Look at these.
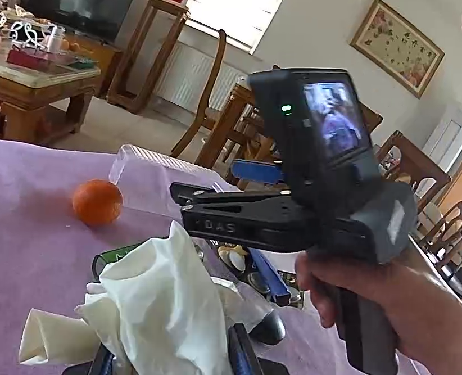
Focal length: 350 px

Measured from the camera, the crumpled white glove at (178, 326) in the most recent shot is 0.3 feet away.
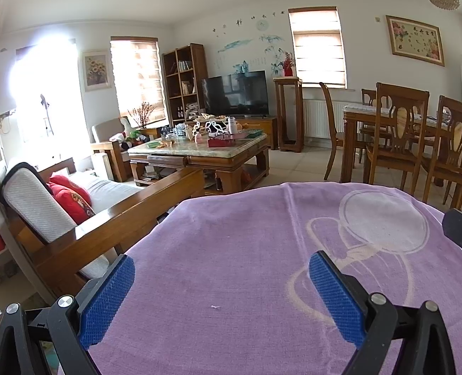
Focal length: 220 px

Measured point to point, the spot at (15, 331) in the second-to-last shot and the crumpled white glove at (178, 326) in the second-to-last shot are 0.3 feet apart.
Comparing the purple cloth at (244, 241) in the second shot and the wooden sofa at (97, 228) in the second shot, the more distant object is the wooden sofa.
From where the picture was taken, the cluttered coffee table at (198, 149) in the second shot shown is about 6.2 feet away.
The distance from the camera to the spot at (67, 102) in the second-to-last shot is 6.9 feet.
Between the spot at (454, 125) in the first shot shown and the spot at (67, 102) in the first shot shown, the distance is 11.6 feet.
